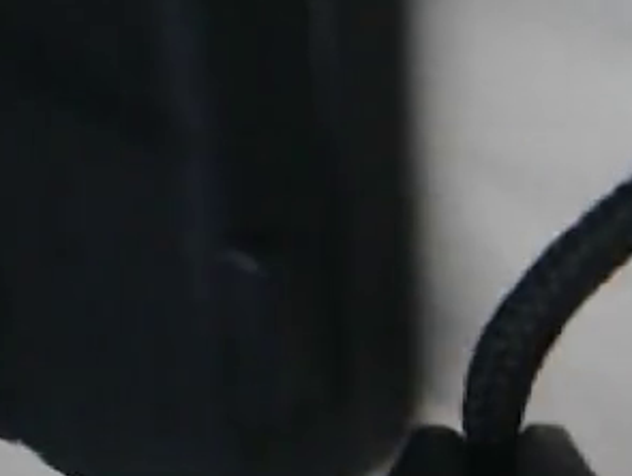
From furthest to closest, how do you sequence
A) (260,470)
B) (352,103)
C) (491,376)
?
(260,470)
(352,103)
(491,376)

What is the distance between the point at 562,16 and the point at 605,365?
0.221 feet

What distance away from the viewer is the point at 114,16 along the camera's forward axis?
0.622 ft

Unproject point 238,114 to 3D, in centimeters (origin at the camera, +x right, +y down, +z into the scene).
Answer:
(-1.3, -2.1, 18.7)

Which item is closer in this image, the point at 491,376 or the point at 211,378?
the point at 491,376

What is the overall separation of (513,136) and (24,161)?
9.7 centimetres

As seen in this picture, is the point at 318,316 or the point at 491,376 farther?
the point at 318,316

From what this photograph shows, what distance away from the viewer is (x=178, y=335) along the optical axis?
20.9cm

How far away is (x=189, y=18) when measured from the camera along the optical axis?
17.8 cm

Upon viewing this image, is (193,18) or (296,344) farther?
(296,344)

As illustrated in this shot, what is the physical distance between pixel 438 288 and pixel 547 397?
33 millimetres

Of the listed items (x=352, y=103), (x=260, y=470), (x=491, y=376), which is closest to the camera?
(x=491, y=376)

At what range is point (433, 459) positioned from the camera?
0.104 metres

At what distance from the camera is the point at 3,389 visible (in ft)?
0.851

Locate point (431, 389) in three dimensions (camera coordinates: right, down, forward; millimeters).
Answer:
(26, 34, 234)

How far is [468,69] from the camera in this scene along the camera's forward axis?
207mm

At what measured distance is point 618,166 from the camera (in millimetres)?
189

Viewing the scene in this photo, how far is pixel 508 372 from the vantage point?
0.106 meters

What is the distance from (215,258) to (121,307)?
0.031m

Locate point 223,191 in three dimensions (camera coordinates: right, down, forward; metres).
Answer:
(-0.016, -0.008, 0.192)

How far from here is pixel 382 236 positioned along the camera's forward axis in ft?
0.713

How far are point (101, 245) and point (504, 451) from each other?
0.410 feet

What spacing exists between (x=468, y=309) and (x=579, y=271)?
0.384ft
